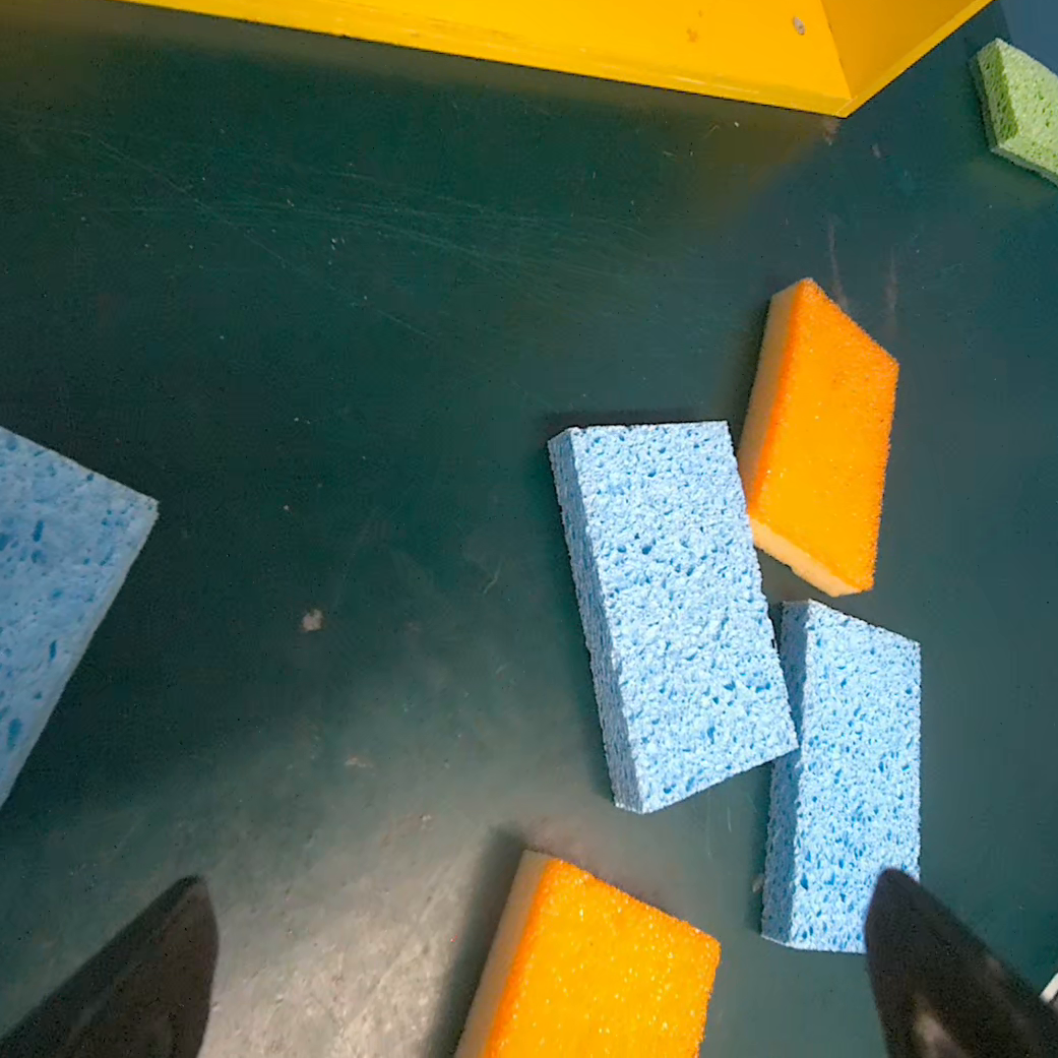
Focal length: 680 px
Does the green sponge at pixel 1031,103 fail to be farther from the lens than the orange sponge at pixel 813,450?
A) yes B) no
B) no
First claim: the green sponge at pixel 1031,103 is nearer the camera than the orange sponge at pixel 813,450. Second claim: the orange sponge at pixel 813,450 is nearer the camera than the green sponge at pixel 1031,103. Which is false, the second claim or the first claim?
A) the first claim B) the second claim
A) the first claim
If a robot used the green sponge at pixel 1031,103's position as its estimate of where the light blue sponge at pixel 848,781 is, which way would that estimate be off in the image, right or left?
A) right B) left
A) right
Would the centre of the photo get closer to the light blue sponge at pixel 848,781 if the light blue sponge at pixel 848,781 were nudged slightly rightward?
A) yes B) no
B) no
If I pad the canvas so the orange sponge at pixel 813,450 ends up centred, which side needs the extra padding, left or right?
A) right B) left
A) right
Sweeping your eyes across from the left edge, would the orange sponge at pixel 813,450 be seen before or after the midpoint?
A) after B) before
A) after
